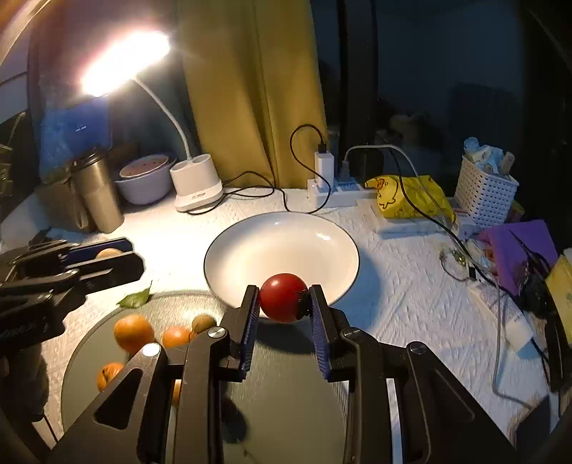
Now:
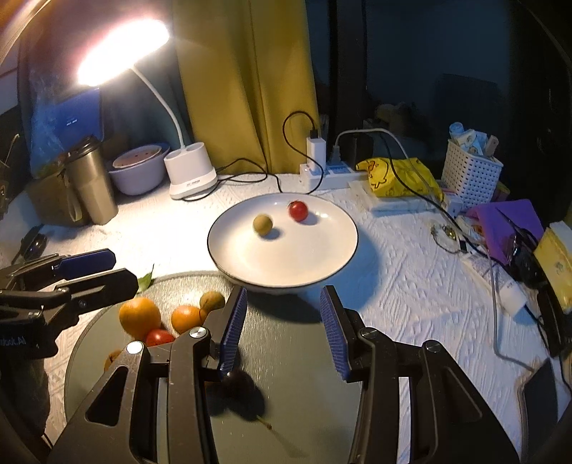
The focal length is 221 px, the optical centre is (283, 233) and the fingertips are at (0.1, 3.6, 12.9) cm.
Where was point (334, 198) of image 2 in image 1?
[340, 218]
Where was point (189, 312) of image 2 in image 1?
[180, 334]
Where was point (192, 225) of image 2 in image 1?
[193, 240]
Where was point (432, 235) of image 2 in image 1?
[440, 261]
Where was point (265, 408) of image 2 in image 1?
[246, 432]
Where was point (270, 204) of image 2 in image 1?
[271, 223]
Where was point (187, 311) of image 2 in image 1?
[177, 333]
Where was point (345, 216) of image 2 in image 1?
[348, 239]
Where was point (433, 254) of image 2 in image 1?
[440, 282]
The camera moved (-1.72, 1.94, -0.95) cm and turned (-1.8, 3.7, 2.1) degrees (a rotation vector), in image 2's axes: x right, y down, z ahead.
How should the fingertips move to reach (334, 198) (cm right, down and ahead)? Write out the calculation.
In image 1: (340, 218)
Lens distortion: small
Corrected for the turn = (340, 218) rotated by (1.8, -3.7, -2.1) degrees = (324, 209)
Parallax in y = 209 - 198 = 11 px
Pixels from centre = 209 - 233 = -24 px
Depth = (focal length * move down - pixels from centre * move ahead) / parallax = (221 * 1.94 - (-24) * (-0.95)) / 11 = (428.74 - 22.8) / 11 = 405.94 / 11 = 36.9 cm
Right of the camera ≈ 8.8 cm
Down from the camera ≈ -5.9 cm
From the fingertips = (right, down, depth) - fingertips = (8.8, -5.9, 36.9) - (0.1, 3.6, 12.9) = (8.7, -9.5, 24.0) cm
Between the fingers? no
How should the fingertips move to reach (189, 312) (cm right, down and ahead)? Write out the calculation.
In image 1: (180, 334)
Lens distortion: too large to triangulate
Depth by eye ≈ 17.0 cm
Right of the camera ≈ -8.1 cm
Down from the camera ≈ 6.8 cm
From the fingertips = (right, down, depth) - fingertips = (-8.1, 6.8, 17.0) - (0.1, 3.6, 12.9) = (-8.2, 3.2, 4.1) cm
Between the fingers? no
